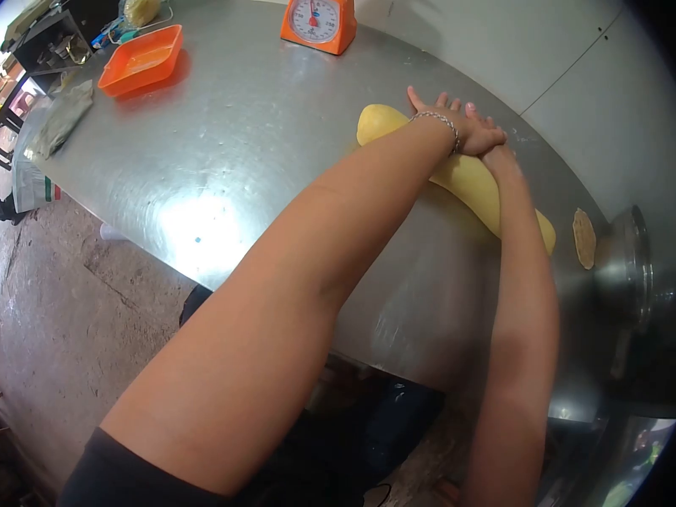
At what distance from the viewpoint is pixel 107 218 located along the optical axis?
9.82 inches

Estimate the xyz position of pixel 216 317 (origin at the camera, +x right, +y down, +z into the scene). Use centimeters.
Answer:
(-6.9, 3.7, 13.4)

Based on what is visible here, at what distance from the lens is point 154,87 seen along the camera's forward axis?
0.291 meters

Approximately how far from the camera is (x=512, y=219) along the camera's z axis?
28.5 cm

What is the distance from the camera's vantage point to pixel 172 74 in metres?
0.300

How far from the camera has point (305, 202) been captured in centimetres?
17.5

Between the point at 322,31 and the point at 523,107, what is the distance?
0.453 metres

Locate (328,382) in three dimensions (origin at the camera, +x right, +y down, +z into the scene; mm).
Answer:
(-16, 292, 537)

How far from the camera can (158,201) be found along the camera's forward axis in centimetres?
26.9

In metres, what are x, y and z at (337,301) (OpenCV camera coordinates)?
(0.000, 0.033, 0.176)

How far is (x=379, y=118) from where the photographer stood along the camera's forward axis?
0.288 meters

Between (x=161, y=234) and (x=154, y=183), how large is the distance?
0.240 ft

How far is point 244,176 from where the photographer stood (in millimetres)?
295

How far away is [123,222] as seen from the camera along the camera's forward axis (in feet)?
0.835

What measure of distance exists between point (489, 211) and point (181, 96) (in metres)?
0.500
